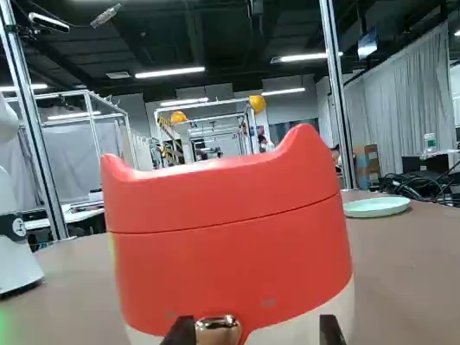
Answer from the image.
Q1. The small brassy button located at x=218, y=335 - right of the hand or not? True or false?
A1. False.

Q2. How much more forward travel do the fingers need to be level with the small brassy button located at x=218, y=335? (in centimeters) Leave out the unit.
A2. 2.1

